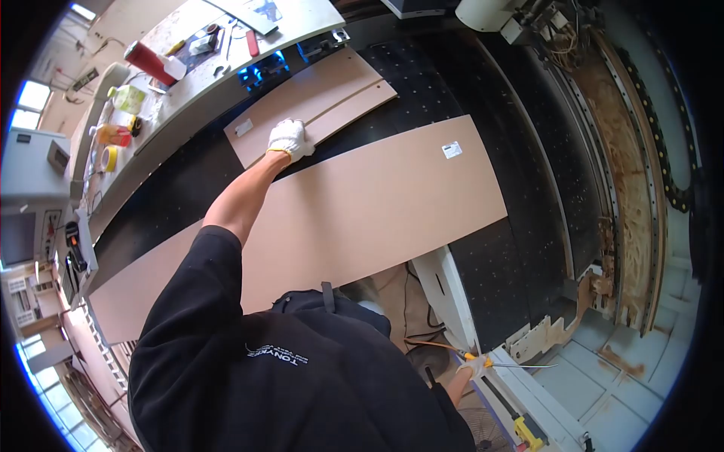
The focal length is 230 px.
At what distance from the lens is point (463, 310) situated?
68.6 cm

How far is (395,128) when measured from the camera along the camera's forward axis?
64.8 centimetres

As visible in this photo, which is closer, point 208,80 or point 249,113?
point 208,80

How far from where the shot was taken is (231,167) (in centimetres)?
65.6

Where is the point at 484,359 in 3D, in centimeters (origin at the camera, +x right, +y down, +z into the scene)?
(46.3, 47.1, 62.4)

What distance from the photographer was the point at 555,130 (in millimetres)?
617

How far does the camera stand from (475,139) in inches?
24.35

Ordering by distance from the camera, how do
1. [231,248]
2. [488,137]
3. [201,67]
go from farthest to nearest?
[488,137] > [201,67] > [231,248]

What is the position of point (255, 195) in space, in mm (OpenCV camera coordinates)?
(-176, -54, 393)

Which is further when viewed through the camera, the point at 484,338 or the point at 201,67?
the point at 484,338

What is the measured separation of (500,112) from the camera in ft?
2.048

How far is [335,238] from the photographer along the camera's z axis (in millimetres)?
659

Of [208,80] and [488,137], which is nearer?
[208,80]

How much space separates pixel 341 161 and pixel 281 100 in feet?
0.926

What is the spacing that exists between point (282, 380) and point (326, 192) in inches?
20.44

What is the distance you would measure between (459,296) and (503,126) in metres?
0.602

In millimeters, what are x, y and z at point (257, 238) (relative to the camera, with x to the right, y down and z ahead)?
(-280, 36, 639)

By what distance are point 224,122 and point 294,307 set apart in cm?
62.5

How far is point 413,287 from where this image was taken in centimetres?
147.1

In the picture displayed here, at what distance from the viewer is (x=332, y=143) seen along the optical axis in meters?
0.651

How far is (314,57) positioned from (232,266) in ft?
2.400

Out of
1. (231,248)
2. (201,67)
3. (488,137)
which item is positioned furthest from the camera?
(488,137)

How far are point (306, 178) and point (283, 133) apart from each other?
0.155 meters
